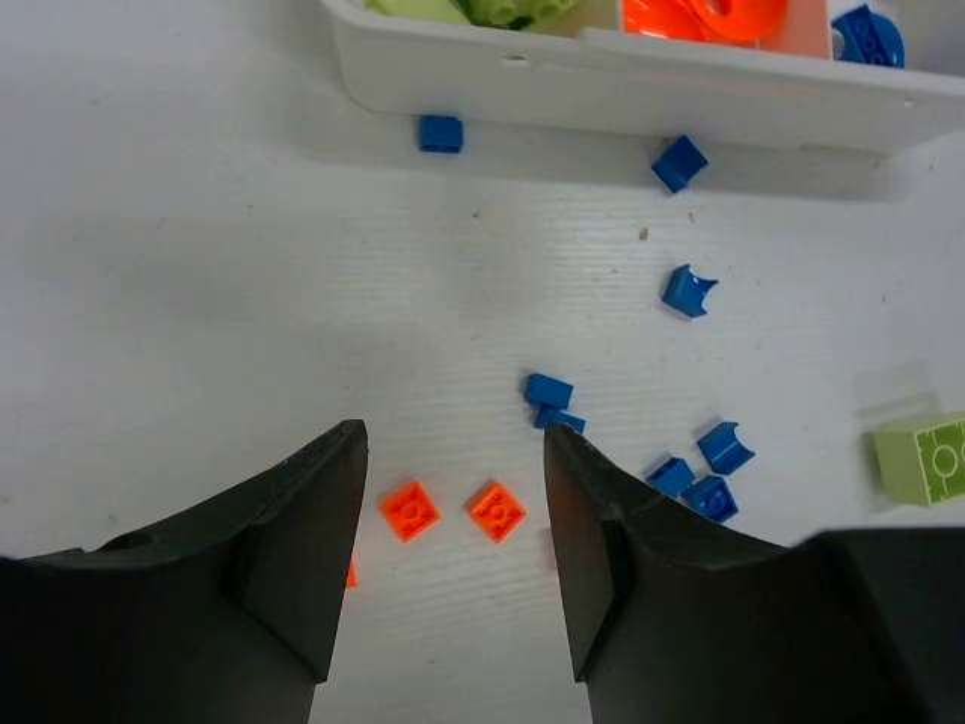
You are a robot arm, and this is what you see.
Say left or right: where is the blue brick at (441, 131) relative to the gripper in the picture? left
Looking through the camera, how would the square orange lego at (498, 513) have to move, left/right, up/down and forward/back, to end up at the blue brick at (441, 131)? left by 21 millimeters / up by 141 millimeters / forward by 1 millimeter
